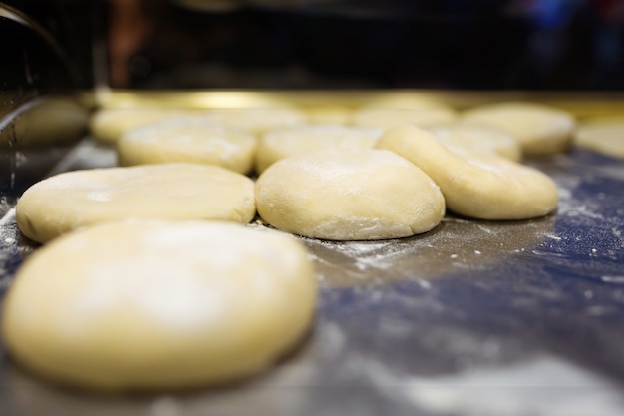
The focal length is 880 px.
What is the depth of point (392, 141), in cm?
52.5
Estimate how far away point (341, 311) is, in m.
0.391
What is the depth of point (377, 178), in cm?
47.0
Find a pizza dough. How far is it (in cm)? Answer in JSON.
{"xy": [134, 198], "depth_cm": 45.4}
